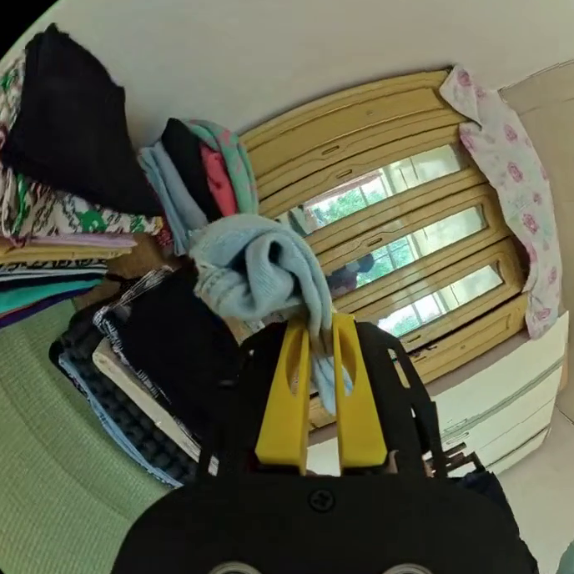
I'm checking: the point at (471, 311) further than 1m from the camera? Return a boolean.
true
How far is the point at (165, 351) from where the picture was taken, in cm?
33.3
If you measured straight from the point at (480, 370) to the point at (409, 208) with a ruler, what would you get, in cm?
141.1
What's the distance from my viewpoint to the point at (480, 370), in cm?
138.3
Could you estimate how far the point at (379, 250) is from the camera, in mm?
1423
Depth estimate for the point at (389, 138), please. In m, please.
1.159
